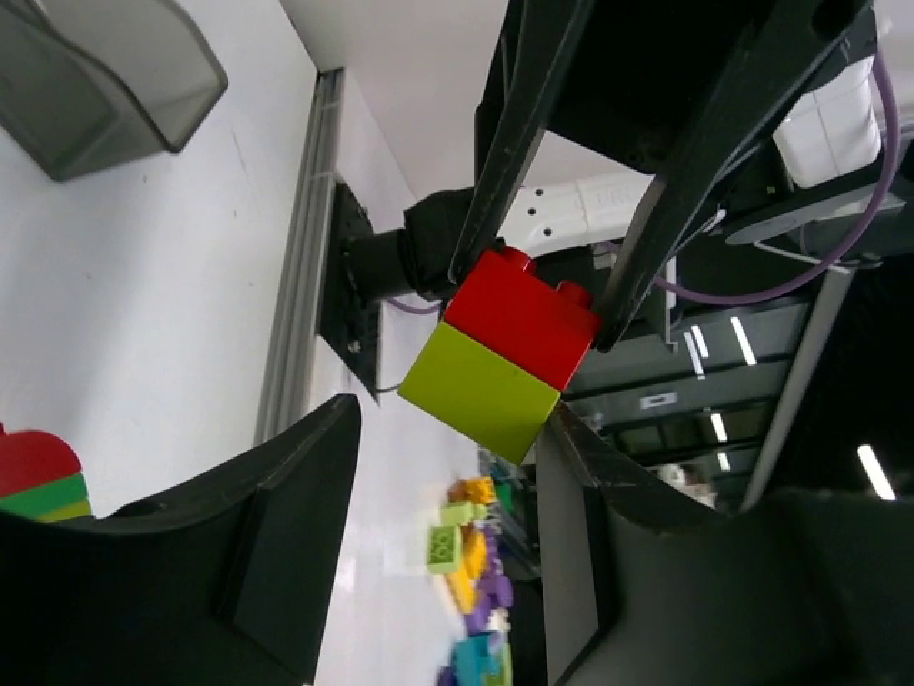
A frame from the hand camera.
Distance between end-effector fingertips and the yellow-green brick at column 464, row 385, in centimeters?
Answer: 2.7
